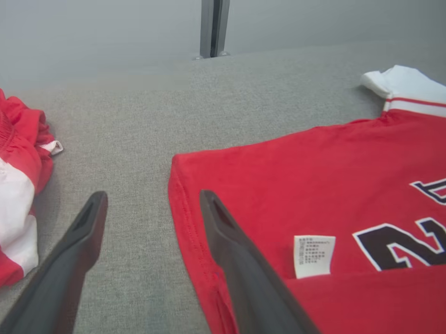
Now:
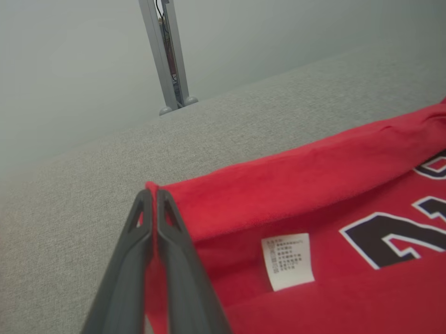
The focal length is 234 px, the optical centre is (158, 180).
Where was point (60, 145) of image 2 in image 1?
[90, 71]
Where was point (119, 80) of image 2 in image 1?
[163, 18]
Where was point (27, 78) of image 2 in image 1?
out of view
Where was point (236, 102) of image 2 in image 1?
[273, 61]
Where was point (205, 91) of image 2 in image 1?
[239, 50]
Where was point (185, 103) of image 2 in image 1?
[217, 55]
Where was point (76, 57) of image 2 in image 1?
out of view
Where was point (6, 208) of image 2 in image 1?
[61, 107]
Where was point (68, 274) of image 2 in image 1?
[124, 157]
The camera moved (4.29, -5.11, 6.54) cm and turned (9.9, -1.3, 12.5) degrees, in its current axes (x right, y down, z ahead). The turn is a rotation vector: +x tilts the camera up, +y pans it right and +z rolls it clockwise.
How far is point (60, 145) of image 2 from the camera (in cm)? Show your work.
Match in image 1: (90, 71)
Lens distortion: small
Corrected for the turn = (90, 71) rotated by (-9.9, 1.3, -12.5) degrees = (83, 132)
Parallax in x = 83 − 60 = 23 px
Pixels from centre = 83 − 158 = -75 px
Depth = (focal length × move right − pixels from centre × move ahead) / parallax = (234 × 4.29 − (-75) × 6.54) / 23 = (1003.86 − (-490.5)) / 23 = 1494.36 / 23 = 65.0 cm
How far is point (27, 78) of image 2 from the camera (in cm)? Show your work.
Match in image 1: out of view, so can't triangulate
Estimated depth ≈ 51.5 cm
